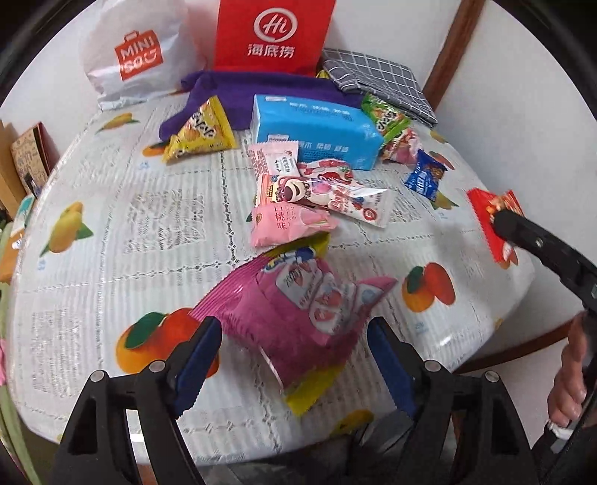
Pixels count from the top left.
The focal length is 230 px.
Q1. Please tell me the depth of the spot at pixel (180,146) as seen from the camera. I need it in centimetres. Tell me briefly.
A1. I'd say 20.7 centimeters.

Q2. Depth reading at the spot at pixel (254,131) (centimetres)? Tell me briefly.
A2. Estimated at 24.3 centimeters.

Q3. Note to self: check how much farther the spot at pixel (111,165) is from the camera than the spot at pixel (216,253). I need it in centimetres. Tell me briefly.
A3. The spot at pixel (111,165) is 2.9 centimeters farther back.

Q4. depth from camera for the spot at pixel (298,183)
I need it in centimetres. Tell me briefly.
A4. 19.1 centimeters from the camera.

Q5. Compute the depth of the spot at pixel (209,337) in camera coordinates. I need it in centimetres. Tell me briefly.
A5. The spot at pixel (209,337) sits about 9.3 centimeters away.

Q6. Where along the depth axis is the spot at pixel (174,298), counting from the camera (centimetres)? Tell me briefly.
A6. Somewhere near 15.2 centimeters.

